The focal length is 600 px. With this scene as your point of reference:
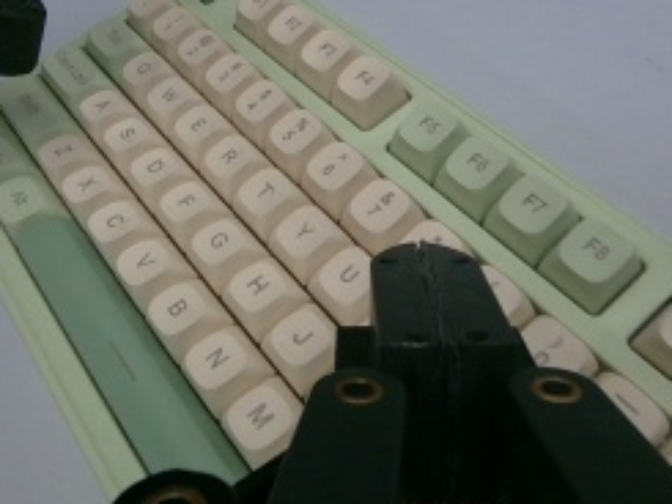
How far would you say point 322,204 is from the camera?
167 millimetres

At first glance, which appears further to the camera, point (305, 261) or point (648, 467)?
point (305, 261)

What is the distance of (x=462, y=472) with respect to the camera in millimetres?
76

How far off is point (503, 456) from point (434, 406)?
0.033 feet

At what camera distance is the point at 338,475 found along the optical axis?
56 mm

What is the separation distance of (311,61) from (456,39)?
0.082 metres

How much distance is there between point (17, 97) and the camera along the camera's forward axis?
0.212 m

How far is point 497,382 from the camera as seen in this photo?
2.92 inches

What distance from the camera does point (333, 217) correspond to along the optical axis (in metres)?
0.166

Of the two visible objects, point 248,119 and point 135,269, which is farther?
point 248,119

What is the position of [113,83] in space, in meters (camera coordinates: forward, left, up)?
(0.216, 0.079, 0.060)

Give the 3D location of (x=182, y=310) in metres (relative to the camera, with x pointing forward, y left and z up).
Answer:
(0.154, 0.039, -0.015)

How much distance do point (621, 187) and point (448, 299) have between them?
13.1 centimetres

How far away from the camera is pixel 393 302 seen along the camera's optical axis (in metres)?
0.087

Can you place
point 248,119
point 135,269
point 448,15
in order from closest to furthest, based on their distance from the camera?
point 135,269 < point 248,119 < point 448,15

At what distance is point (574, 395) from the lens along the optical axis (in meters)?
0.067

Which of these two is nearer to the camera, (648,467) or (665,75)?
(648,467)

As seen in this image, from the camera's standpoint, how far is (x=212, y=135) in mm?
185

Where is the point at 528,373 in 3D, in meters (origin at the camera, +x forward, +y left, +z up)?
(0.071, -0.023, -0.015)

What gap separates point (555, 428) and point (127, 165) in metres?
0.160

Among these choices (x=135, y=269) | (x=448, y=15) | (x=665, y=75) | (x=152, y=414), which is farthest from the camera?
(x=448, y=15)

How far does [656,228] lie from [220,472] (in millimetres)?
145

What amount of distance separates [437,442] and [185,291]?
9.8 cm
